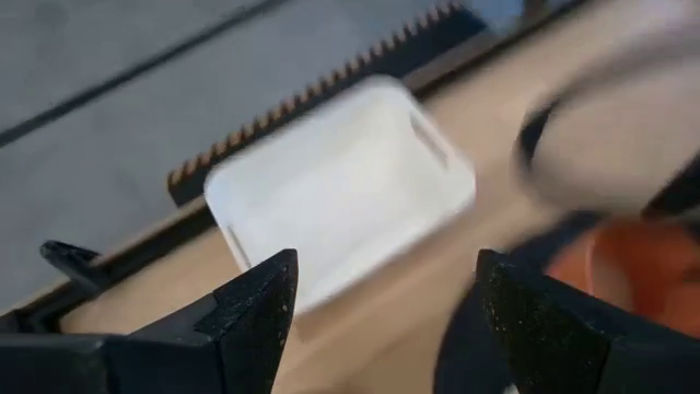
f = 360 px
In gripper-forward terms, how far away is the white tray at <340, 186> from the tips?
26 cm
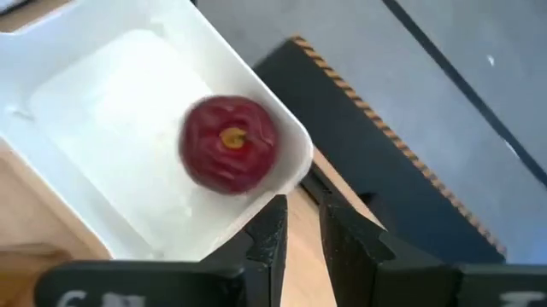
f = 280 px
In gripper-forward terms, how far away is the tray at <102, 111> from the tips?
13 cm
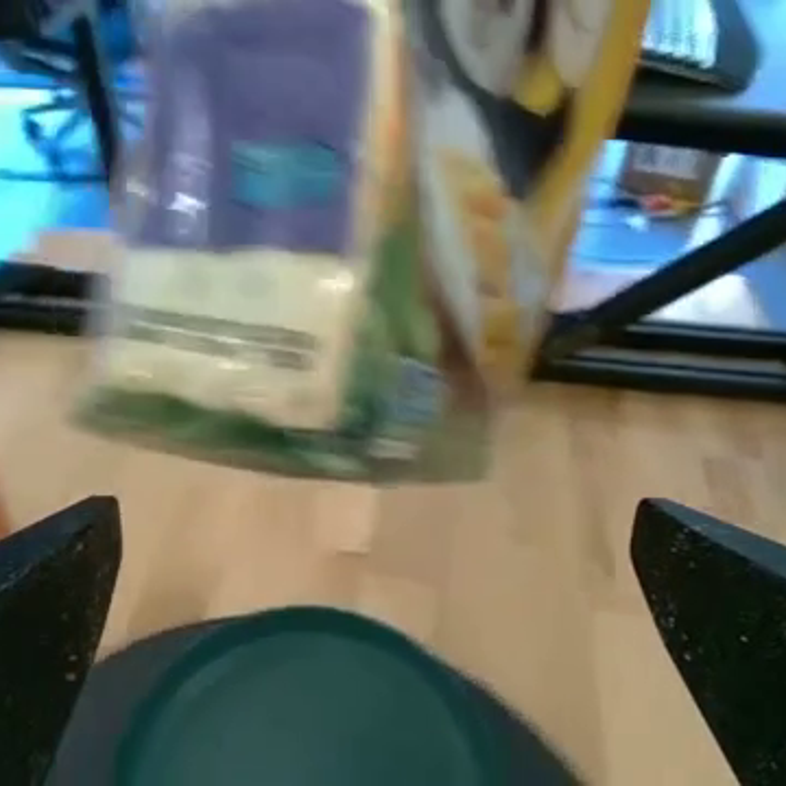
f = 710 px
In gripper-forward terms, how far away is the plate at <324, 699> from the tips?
21 cm
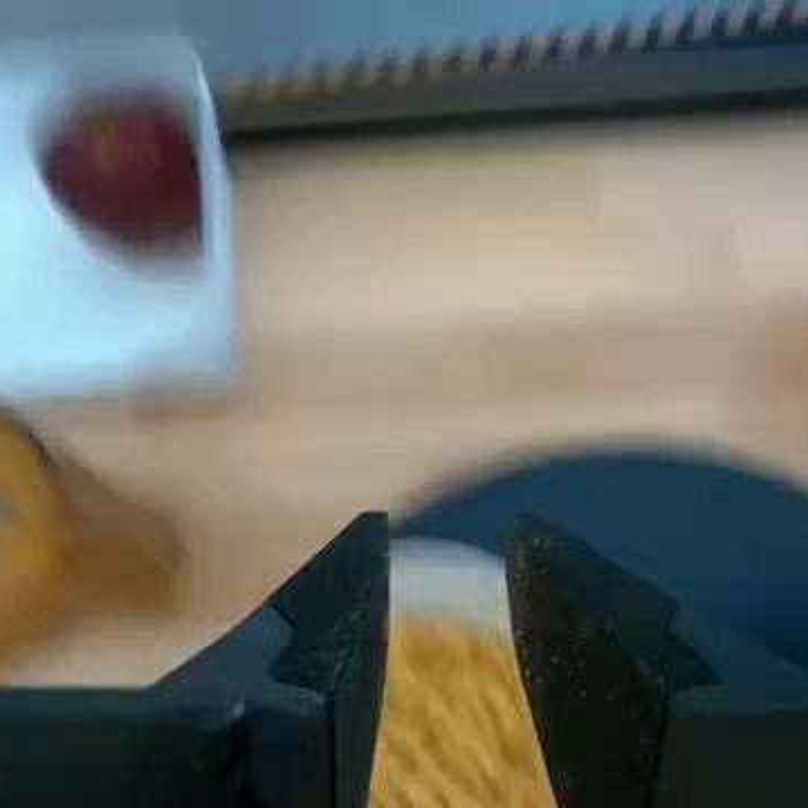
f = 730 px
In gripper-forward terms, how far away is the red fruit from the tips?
23 cm
